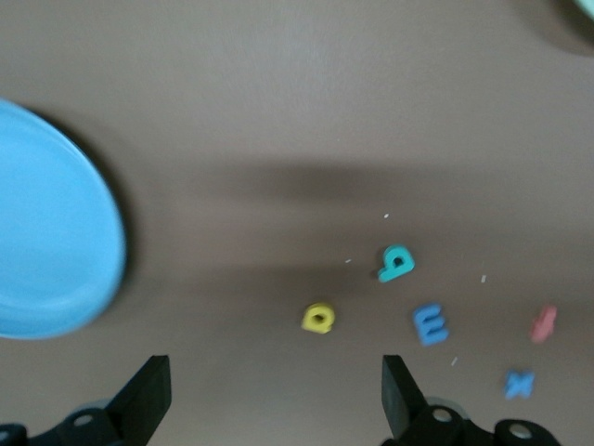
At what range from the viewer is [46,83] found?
27.1 cm

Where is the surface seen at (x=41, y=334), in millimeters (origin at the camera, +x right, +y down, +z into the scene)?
(-225, 94, 310)

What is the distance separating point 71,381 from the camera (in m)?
0.35

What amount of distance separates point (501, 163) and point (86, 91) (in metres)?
0.33

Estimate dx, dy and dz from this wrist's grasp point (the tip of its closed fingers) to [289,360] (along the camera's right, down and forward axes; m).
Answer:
(0.000, 0.065, 0.180)

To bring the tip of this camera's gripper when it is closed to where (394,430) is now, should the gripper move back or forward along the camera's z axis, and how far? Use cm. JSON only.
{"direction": "back", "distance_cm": 3.6}

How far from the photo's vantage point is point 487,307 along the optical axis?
0.33 meters

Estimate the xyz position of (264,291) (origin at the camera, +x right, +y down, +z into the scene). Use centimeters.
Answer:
(-3.2, 5.7, 32.3)

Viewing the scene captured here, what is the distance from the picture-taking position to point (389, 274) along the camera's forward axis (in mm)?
310

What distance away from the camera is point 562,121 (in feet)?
0.91

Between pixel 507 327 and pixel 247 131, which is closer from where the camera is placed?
pixel 247 131

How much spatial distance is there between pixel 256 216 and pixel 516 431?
236 millimetres

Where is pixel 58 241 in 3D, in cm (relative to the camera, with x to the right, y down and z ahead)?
(-20.5, 1.2, 30.2)

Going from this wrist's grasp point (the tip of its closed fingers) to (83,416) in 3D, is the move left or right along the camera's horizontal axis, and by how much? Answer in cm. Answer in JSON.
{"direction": "left", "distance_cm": 5.2}

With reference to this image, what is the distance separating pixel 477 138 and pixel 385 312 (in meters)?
0.17

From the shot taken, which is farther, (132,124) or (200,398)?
(200,398)

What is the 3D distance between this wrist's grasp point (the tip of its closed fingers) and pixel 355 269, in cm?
16.5

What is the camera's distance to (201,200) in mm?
298

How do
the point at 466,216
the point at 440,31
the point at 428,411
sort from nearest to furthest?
the point at 428,411 → the point at 440,31 → the point at 466,216

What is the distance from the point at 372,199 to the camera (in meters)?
0.30

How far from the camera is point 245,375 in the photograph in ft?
1.15

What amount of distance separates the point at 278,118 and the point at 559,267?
0.28m

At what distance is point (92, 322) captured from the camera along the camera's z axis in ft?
1.09

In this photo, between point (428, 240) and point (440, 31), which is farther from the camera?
point (428, 240)

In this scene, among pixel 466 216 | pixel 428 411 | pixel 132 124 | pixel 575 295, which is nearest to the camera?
pixel 428 411

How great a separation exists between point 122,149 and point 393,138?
216 millimetres

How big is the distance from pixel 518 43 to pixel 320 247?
21.4 cm
